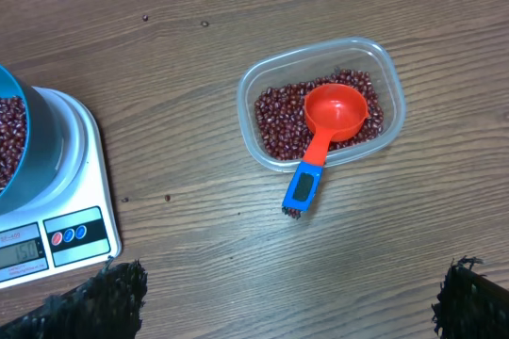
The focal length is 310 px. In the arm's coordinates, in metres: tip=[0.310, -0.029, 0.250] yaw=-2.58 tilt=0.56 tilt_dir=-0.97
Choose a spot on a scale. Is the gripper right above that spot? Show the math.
Scale: at (57, 234)
Going straight down, the gripper lands at: (302, 228)
Error right in the picture ≈ -0.278 m
Error up in the picture ≈ -0.010 m
Picture right, in the arm's axes = (cos(yaw), sin(yaw)) = (cos(-2.58), sin(-2.58)) = (-0.846, -0.533)
Picture up, in the arm's axes = (-sin(yaw), cos(yaw)) = (0.533, -0.846)
Move = error right × picture right + error up × picture up = -0.278 × (-0.846, -0.533) + (-0.010) × (0.533, -0.846) = (0.230, 0.157) m
Target = tip + move = (0.310, -0.029) + (0.230, 0.157) = (0.540, 0.128) m
Distance to move = √(0.230² + 0.157²) = 0.278 m
Lined up (within 0.02 m)? 0.278 ≥ 0.02, so no
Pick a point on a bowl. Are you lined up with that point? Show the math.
Bowl: at (308, 62)
Going straight down, the gripper lands at: (302, 228)
Error right in the picture ≈ 0.005 m
Error up in the picture ≈ 0.173 m
Picture right, in the arm's axes = (cos(yaw), sin(yaw)) = (cos(-2.58), sin(-2.58)) = (-0.846, -0.533)
Picture up, in the arm's axes = (-sin(yaw), cos(yaw)) = (0.533, -0.846)
Move = error right × picture right + error up × picture up = 0.005 × (-0.846, -0.533) + 0.173 × (0.533, -0.846) = (0.088, -0.149) m
Target = tip + move = (0.310, -0.029) + (0.088, -0.149) = (0.398, -0.178) m
Distance to move = √(0.088² + (-0.149)²) = 0.173 m
Lined up (within 0.02 m)? 0.173 ≥ 0.02, so no
